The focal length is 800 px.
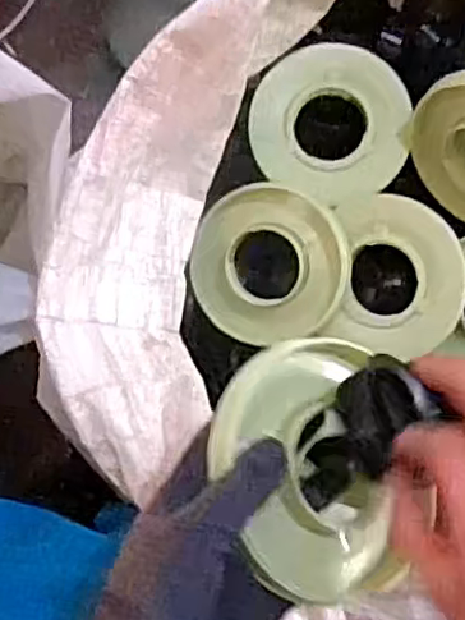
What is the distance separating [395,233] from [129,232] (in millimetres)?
207

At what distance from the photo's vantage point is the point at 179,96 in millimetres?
568

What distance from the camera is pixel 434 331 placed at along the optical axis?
2.025 feet

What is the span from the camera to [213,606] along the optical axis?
360 millimetres

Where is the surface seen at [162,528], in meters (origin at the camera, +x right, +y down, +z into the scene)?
(-0.031, 0.096, 0.360)

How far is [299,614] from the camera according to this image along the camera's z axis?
481mm

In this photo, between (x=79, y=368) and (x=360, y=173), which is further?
(x=360, y=173)

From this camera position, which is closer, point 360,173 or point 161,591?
point 161,591

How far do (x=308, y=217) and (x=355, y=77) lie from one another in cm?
12.2

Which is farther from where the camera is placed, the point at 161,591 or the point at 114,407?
the point at 114,407

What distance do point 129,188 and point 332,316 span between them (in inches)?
7.51

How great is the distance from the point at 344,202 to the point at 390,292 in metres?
0.081

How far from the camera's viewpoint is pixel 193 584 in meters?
0.355

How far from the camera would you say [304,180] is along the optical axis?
25.71 inches

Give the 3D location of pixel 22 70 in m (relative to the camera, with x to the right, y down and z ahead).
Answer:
(-0.166, -0.189, 0.624)

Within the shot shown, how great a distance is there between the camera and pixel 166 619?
0.347 meters

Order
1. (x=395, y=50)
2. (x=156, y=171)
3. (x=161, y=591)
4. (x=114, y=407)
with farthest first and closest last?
(x=395, y=50) → (x=156, y=171) → (x=114, y=407) → (x=161, y=591)

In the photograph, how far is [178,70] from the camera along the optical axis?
1.818ft

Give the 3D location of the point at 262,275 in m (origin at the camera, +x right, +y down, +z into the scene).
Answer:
(0.025, -0.029, 0.678)

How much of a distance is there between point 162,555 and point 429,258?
1.159 feet

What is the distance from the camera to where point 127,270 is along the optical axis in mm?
606

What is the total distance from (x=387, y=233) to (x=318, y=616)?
0.965 ft

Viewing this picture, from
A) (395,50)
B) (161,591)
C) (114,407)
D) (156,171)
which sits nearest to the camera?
(161,591)
